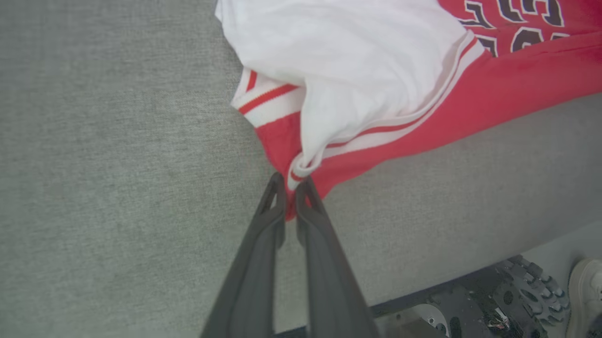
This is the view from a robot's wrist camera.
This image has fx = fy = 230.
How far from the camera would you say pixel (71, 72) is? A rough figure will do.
Approximately 5 in.

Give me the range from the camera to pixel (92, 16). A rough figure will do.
Approximately 5 in.

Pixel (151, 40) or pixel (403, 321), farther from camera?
Pixel (403, 321).

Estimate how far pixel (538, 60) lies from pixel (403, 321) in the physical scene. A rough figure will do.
Approximately 17 in.

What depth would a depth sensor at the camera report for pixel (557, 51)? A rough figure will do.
Approximately 7 in.

